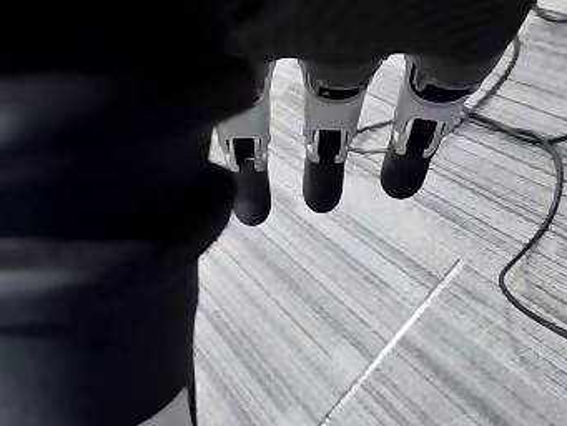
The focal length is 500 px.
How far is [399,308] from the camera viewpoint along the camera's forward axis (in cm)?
59.3

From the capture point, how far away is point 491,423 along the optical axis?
1.573 ft

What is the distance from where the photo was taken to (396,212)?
2.138ft

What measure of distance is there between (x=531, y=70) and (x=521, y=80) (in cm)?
1.6

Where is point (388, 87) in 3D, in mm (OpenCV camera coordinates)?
(154, -182, 749)

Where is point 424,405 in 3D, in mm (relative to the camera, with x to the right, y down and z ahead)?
(154, 210, 526)

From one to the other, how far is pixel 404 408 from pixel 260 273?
1.002 ft

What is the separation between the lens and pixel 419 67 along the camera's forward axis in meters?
0.124

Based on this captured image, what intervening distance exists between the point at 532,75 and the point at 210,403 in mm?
611

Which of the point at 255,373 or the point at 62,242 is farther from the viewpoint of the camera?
the point at 255,373

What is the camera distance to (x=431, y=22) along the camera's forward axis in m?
0.077

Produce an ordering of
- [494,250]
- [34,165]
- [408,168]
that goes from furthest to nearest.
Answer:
[494,250]
[408,168]
[34,165]

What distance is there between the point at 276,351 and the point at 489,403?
29.2cm

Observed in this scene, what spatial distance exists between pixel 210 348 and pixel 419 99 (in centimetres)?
68.1

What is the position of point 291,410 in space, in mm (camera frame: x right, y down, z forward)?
(10, 254, 626)

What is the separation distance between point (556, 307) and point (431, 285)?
0.136 meters

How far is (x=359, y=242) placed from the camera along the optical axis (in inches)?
26.35

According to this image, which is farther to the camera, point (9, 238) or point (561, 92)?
point (561, 92)

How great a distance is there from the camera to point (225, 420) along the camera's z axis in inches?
27.06

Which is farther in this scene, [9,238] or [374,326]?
[374,326]

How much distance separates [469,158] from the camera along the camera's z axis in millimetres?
619

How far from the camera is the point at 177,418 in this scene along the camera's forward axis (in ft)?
0.213

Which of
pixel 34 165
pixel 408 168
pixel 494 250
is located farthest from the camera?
pixel 494 250
